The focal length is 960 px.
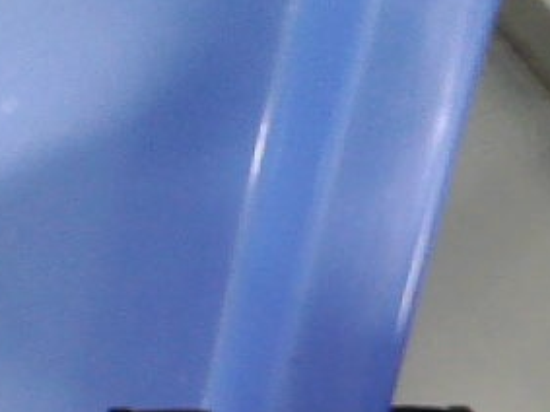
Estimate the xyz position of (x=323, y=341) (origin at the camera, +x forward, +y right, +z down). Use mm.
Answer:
(108, 6, 15)

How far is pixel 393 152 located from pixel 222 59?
6.2 centimetres

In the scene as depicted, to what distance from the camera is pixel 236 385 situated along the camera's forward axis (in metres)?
0.14

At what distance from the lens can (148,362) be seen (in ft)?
0.55

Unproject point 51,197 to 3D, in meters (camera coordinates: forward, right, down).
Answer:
(0.172, -0.040, -0.002)

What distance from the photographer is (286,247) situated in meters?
0.13

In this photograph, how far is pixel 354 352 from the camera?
108mm

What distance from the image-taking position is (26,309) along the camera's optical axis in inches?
6.57

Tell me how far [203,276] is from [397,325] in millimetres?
64

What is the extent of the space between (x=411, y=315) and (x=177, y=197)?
69mm

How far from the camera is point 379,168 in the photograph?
0.11m

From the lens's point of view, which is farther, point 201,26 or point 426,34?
point 201,26

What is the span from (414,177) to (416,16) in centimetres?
1.9

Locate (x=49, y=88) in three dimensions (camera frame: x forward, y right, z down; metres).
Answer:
(0.173, -0.040, -0.021)

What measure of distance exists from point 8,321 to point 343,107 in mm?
82

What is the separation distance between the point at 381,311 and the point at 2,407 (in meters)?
0.08

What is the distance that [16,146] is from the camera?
0.570ft

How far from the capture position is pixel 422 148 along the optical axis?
114 mm

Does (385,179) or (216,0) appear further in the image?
(216,0)

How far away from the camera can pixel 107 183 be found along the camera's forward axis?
0.17 metres

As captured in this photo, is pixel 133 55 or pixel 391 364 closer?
pixel 391 364
